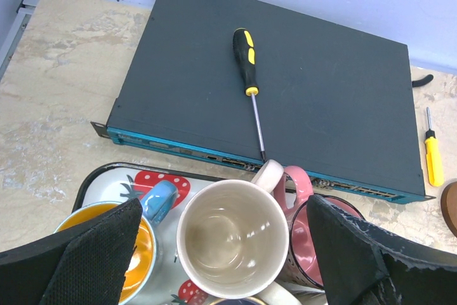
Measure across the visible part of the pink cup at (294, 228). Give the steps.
Physical span ≈ 11.3 cm
Edge pixels: (288, 166), (301, 284)
Span in the image = sqrt((301 - 288)^2 + (284 - 166)^2) = 119 px
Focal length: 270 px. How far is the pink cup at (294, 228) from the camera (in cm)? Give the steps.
Distance from the camera = focal length * physical span / span in the image = 270 * 11.3 / 119 = 25.6 cm
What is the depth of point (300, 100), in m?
0.399
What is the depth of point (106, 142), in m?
0.364
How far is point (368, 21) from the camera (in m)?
0.491
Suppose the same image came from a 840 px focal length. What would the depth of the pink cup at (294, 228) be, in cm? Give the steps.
Distance from the camera = focal length * physical span / span in the image = 840 * 11.3 / 119 = 79.8 cm
